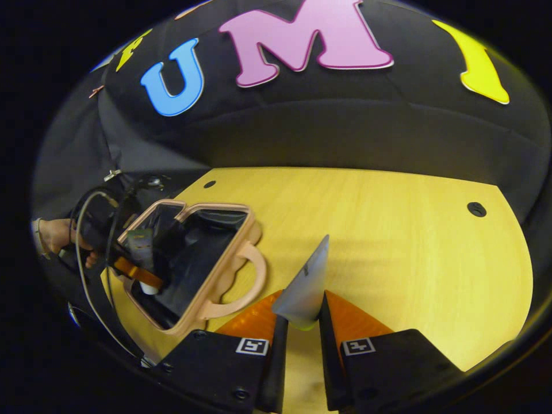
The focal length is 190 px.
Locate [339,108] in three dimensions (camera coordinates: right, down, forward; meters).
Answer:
(0.134, -0.253, 0.340)

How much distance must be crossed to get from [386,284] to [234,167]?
0.673 m

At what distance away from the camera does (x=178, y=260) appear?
14.84 inches

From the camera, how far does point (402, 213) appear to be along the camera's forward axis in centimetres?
31.3

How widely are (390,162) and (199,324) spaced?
0.585 meters

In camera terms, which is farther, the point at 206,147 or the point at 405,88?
the point at 206,147

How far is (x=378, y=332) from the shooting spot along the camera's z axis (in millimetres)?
61

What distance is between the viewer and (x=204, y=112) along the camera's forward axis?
18.50 inches

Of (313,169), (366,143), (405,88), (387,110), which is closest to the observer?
(405,88)

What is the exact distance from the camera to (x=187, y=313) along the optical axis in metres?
0.208

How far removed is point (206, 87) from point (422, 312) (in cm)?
72.4

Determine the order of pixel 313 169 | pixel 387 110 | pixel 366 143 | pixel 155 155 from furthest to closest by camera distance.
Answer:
pixel 155 155 → pixel 313 169 → pixel 366 143 → pixel 387 110

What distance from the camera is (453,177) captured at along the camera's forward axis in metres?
0.314

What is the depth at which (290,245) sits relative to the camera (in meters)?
0.350

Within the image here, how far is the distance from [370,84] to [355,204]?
308mm

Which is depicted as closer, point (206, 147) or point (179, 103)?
point (179, 103)

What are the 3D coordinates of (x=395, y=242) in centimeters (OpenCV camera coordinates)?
(21.0, 7.3, 26.9)

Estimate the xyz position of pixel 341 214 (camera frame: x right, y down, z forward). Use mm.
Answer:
(139, 17, 370)

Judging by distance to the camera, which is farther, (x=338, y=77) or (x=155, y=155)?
(x=155, y=155)

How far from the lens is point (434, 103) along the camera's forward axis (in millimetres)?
210

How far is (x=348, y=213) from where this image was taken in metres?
0.366

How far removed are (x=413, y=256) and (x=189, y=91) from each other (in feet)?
2.329

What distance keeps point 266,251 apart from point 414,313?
29.6cm
